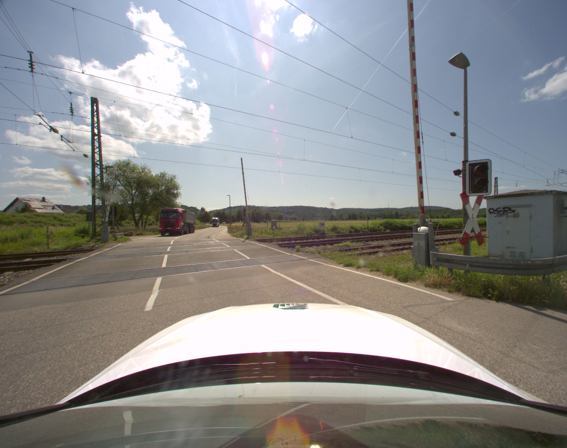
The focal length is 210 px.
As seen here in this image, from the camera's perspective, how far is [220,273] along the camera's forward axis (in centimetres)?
685

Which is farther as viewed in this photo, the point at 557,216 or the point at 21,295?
the point at 557,216

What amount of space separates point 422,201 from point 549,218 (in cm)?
508

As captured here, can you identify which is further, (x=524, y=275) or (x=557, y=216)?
(x=557, y=216)

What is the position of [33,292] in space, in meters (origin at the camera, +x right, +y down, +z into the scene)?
(-6.24, 1.70, 5.22)

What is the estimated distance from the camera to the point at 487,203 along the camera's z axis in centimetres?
831

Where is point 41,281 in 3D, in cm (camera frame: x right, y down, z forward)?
(-734, 172, 634)

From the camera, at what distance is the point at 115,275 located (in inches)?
268

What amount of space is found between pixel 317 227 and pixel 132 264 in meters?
20.1

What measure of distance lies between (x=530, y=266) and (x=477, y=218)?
4.03ft

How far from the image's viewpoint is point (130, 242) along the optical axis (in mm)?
17640

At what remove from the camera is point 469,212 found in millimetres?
4651

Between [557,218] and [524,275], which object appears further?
[557,218]

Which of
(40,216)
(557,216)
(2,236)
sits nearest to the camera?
(557,216)

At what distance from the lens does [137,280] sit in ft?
20.4

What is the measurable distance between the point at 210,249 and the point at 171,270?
471 centimetres

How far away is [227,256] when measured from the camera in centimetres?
987

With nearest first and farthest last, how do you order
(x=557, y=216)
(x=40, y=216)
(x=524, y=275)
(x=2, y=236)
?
(x=524, y=275)
(x=557, y=216)
(x=2, y=236)
(x=40, y=216)

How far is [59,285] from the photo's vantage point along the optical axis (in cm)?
585

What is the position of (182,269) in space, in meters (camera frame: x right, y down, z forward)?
(-3.76, 1.65, 7.58)

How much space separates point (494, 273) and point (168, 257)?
11219mm

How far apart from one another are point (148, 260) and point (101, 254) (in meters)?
4.17

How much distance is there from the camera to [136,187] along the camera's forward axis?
37.0 m
